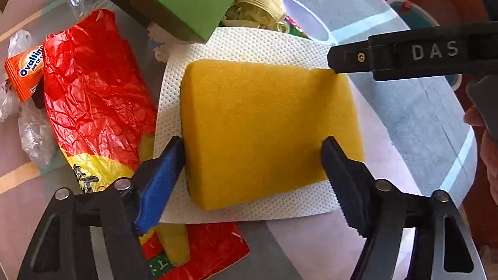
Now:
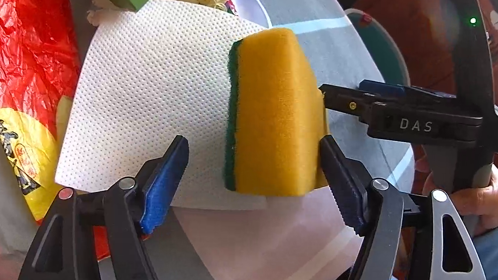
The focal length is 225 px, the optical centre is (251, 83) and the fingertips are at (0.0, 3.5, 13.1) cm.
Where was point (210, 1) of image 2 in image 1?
[271, 20]
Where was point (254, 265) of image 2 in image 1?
[342, 266]
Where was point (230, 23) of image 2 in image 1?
[296, 45]
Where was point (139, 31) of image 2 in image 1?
[212, 62]
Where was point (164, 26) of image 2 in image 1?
[236, 53]
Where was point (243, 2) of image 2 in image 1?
[296, 15]
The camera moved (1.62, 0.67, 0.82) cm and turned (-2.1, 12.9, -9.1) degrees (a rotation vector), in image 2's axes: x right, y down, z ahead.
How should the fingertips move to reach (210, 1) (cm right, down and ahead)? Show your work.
Match in image 1: (271, 20)
Lens distortion: too large to triangulate
Estimated depth ≈ 15.3 cm
Right of the camera ≈ -3.0 cm
Down from the camera ≈ -5.9 cm
From the fingertips = (right, down, depth) - fingertips = (-3.0, -5.9, 15.3) - (0.0, 3.5, 13.1) = (-3.0, -9.4, 2.2) cm
If I closed now, would that point be between the fingertips? no
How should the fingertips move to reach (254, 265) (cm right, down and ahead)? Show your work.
Match in image 1: (342, 266)
Lens distortion: too large to triangulate
Estimated depth ≈ 12.4 cm
Right of the camera ≈ 0.2 cm
Down from the camera ≈ 13.3 cm
From the fingertips = (right, down, depth) - fingertips = (0.2, 13.3, 12.4) - (0.0, 3.5, 13.1) = (0.2, 9.8, -0.7) cm
If I closed now, would that point be between the fingertips? no
